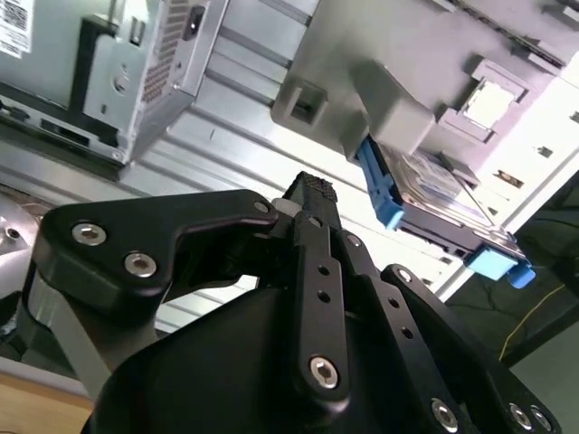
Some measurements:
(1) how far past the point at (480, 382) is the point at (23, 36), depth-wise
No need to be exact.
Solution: ~90 mm
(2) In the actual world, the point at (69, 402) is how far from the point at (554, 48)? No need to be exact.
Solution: ~1124 mm
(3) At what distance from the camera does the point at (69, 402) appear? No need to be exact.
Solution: ~866 mm
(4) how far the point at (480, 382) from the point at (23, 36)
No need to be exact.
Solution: ~244 mm
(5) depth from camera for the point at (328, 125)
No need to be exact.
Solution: ~351 mm
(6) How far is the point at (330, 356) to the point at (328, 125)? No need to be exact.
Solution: ~306 mm
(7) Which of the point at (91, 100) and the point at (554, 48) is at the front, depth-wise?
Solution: the point at (91, 100)
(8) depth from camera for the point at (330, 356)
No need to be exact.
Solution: ~69 mm
